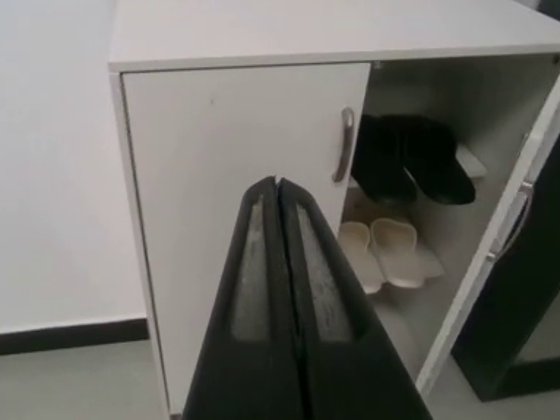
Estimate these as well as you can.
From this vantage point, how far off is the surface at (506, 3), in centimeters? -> Estimated at 65.9cm.
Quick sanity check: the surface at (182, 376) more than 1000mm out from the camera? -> no
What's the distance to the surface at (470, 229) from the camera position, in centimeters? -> Roughly 76.4cm.
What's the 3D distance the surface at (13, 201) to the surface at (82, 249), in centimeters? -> It's about 15.7cm.
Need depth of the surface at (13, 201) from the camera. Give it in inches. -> It's 30.8in away.
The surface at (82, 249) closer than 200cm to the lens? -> yes
